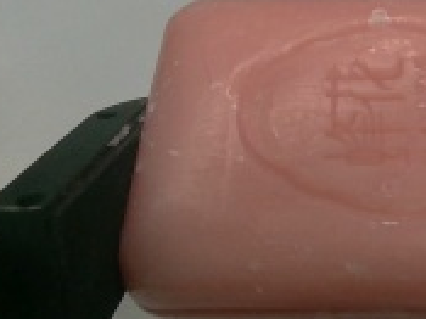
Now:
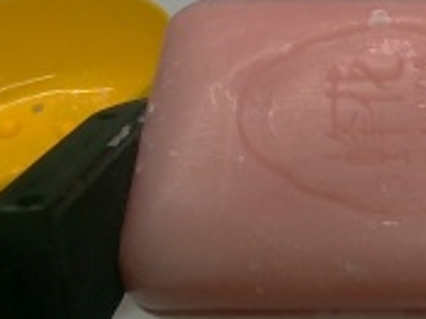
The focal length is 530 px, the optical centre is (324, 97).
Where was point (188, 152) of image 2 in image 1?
moved
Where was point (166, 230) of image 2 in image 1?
moved
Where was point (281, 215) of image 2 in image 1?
moved
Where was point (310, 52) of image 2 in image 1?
moved
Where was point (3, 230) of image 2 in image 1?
on the gripper
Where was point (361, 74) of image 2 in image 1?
moved
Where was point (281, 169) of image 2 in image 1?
moved
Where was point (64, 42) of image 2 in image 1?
out of view
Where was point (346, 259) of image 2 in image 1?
moved
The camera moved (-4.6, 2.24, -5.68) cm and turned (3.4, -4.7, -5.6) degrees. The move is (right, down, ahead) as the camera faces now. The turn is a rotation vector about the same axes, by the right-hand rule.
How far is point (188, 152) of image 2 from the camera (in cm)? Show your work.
Same point in image 1: it moved, so can't triangulate
Depth ≈ 7.7 cm
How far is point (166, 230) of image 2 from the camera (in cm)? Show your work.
Same point in image 1: it moved, so can't triangulate
Depth ≈ 7.2 cm
